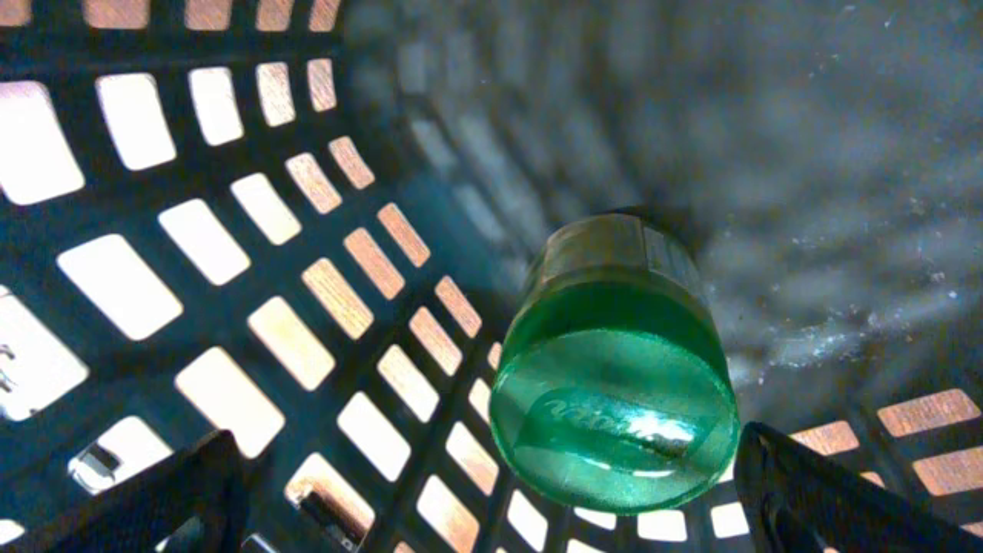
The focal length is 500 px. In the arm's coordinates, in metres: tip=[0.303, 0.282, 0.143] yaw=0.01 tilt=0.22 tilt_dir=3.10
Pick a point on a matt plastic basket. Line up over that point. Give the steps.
Matt plastic basket: at (231, 229)
Going straight down, the gripper lands at: (526, 338)
Gap right in the image ≈ -0.075 m
Gap up in the image ≈ 0.028 m
Image right, in the arm's axes = (cos(yaw), sin(yaw)) = (cos(0.01), sin(0.01)) = (1.000, 0.010)
Image up, in the arm's axes = (-sin(yaw), cos(yaw)) = (-0.010, 1.000)
Move = gap right × image right + gap up × image up = -0.075 × (1.000, 0.010) + 0.028 × (-0.010, 1.000) = (-0.075, 0.027) m
Target = tip + move = (0.303, 0.282) + (-0.075, 0.027) = (0.228, 0.309) m
Length of the move = √((-0.075)² + 0.027²) = 0.080 m
Already lined up (within 0.02 m)? 0.080 ≥ 0.02, so no
